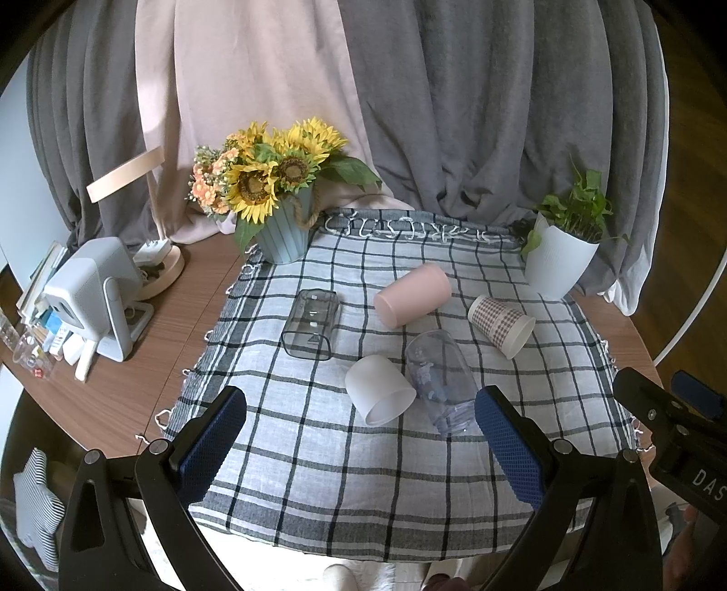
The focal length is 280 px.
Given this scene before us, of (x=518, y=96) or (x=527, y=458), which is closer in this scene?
(x=527, y=458)

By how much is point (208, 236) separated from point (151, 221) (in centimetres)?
21.5

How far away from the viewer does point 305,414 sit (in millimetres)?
329

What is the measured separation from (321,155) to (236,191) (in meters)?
0.14

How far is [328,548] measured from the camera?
0.694 ft

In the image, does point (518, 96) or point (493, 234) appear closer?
point (518, 96)

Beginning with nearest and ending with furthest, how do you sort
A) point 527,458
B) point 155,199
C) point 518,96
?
point 527,458 < point 518,96 < point 155,199

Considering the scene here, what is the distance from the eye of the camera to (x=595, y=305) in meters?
0.47

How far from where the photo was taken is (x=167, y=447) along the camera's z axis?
0.206ft

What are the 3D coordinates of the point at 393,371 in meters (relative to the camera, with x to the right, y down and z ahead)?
(0.039, 0.072, 0.314)

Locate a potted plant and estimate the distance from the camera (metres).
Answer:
(561, 255), 0.403 metres

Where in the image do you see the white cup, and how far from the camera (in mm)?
(380, 390), 288 mm

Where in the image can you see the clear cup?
(440, 381)

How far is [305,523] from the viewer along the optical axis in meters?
0.23

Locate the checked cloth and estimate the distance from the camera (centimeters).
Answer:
(318,455), 29.2 centimeters

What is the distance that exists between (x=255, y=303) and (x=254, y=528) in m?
0.36

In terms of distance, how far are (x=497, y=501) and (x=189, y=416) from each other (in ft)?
1.35

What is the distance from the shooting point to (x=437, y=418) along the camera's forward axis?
11.17 inches

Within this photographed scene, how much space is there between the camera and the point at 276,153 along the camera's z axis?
0.36m

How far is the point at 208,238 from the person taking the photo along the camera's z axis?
0.65 metres

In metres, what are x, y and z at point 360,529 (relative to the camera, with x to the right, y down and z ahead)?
(0.000, 0.235, 0.228)
